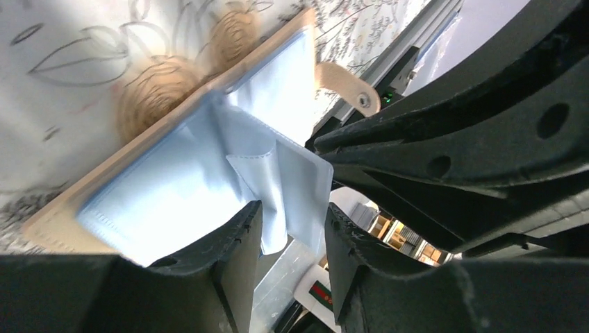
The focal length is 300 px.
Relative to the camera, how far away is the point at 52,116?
0.284ft

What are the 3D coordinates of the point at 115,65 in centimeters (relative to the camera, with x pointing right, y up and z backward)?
(-5.7, 3.3, -9.4)

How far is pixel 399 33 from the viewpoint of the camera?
0.309 m

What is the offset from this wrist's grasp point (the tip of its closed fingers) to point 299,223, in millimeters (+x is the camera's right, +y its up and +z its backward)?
(4, -10, -8)

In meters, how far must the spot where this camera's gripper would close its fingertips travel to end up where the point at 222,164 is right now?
0.042

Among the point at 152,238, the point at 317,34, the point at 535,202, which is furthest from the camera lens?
the point at 317,34

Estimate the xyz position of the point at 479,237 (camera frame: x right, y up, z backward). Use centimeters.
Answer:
(6.5, -2.4, -10.5)

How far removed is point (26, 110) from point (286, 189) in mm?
95

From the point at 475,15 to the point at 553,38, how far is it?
21.10 inches

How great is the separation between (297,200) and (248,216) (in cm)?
3.2

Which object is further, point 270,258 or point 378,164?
point 270,258

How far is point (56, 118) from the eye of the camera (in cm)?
8.8

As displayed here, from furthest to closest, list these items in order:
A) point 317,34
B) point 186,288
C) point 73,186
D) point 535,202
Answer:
1. point 317,34
2. point 73,186
3. point 535,202
4. point 186,288

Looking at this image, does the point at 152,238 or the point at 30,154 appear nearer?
the point at 30,154

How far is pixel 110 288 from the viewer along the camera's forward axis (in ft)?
0.114

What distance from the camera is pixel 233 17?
0.123 metres

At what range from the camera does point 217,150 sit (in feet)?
0.476

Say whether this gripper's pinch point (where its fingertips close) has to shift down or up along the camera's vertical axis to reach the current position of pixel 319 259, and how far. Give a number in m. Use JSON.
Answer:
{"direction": "down", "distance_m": 0.163}

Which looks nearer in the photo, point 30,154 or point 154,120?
point 30,154

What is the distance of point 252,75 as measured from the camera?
140 millimetres

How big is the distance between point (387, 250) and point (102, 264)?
7.2 cm

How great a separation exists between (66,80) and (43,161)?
2.7cm

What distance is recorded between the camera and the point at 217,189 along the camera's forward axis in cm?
16.2

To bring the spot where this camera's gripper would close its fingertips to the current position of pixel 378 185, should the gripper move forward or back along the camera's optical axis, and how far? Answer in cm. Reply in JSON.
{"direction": "back", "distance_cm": 1.9}

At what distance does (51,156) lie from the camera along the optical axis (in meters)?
0.092

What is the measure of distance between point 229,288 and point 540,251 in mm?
94

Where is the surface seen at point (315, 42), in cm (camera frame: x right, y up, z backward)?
(1.2, 7.9, -18.6)
